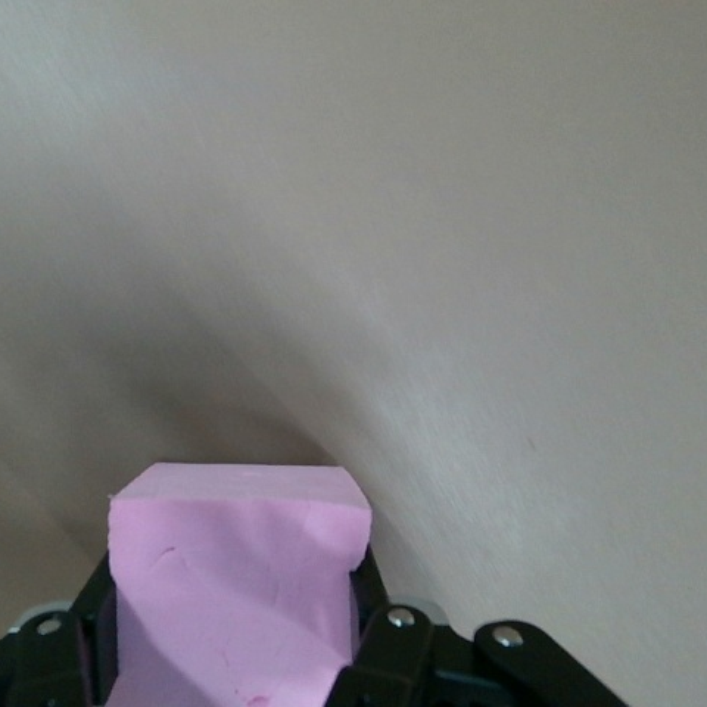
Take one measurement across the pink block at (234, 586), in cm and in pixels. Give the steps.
Physical size ≈ 5.3 cm
Edge pixels: (116, 585), (347, 587)
Apparent size = √((347 − 116)² + (587 − 585)²) = 231 px
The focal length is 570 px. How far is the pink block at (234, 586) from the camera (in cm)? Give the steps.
Distance from the camera = focal length × physical size ÷ apparent size = 570 × 5.3 ÷ 231 = 13.1 cm
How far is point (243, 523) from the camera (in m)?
0.130
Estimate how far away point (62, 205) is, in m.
0.208
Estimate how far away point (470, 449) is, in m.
0.195
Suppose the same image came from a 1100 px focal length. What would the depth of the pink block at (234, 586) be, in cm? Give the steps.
Distance from the camera = focal length × physical size ÷ apparent size = 1100 × 5.3 ÷ 231 = 25.2 cm
